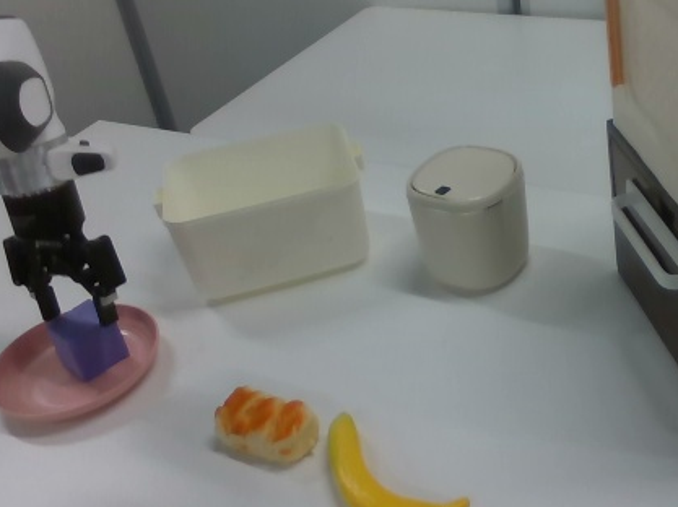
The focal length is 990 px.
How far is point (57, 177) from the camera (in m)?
1.054
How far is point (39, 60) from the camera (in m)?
1.039
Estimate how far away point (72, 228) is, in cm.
108.4
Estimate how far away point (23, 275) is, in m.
1.150
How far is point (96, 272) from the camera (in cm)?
108.2
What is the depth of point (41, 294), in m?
1.147
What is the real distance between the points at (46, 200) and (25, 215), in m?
0.027
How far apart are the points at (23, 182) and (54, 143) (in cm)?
5.2
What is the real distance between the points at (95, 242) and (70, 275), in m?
0.053
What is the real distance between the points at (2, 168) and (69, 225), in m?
0.091
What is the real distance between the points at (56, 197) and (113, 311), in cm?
14.4
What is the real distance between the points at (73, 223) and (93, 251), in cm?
4.2
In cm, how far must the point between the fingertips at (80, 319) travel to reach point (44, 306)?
4.7
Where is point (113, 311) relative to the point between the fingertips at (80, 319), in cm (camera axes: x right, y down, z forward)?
4.8, -1.2, -2.7
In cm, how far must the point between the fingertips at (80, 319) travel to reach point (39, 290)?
5.8
